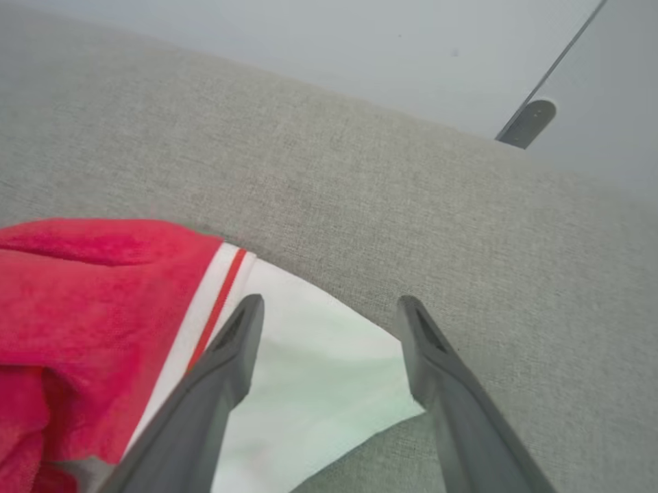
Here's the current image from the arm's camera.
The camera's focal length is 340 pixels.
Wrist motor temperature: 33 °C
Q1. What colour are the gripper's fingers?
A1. Dark grey

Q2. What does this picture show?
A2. It shows a robot gripper's two fingers over a piece of cloth lying on a textured surface.

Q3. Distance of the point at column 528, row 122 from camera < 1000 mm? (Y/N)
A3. Y

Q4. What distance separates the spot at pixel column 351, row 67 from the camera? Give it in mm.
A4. roughly 405 mm

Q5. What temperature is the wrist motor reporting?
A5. The wrist motor is reporting 33 °C.

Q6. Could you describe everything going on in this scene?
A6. A piece of soft fabric, part red and part pale with a striped band between, lies on a grey textured surface. Two dark gripper fingers reach in from the bottom, over the pale part of the cloth. Behind the grey surface is a plain light grey area with a thin dark line and a dark rounded slot at the upper right.

